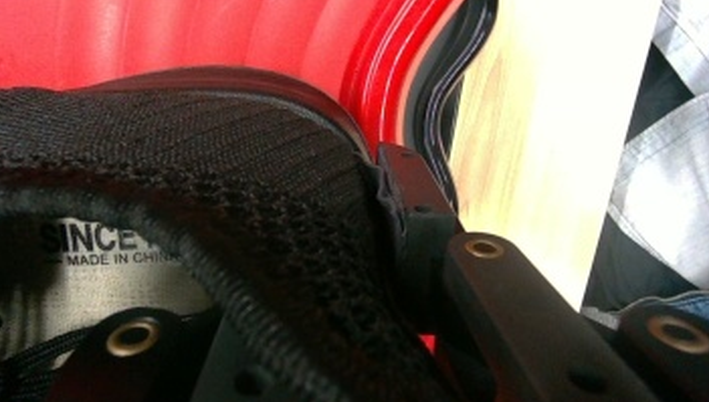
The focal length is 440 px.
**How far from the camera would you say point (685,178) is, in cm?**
45 cm.

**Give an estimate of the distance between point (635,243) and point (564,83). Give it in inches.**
8 in.

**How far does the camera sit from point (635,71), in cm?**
40 cm.

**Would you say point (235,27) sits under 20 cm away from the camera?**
Yes.

